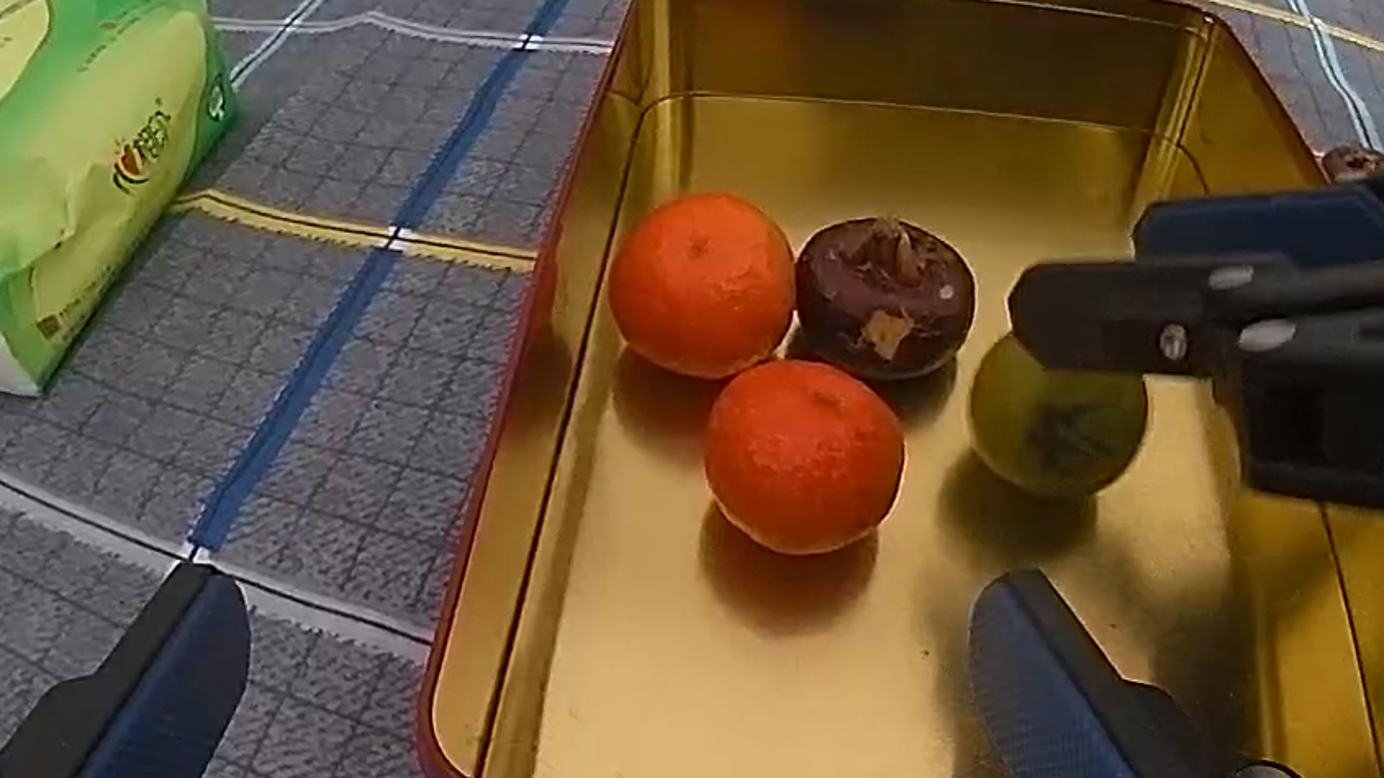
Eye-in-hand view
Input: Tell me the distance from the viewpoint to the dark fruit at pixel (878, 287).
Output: about 0.213 metres
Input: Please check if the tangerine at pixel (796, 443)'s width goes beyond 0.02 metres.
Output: yes
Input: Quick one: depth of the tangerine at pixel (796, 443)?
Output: about 0.174 metres
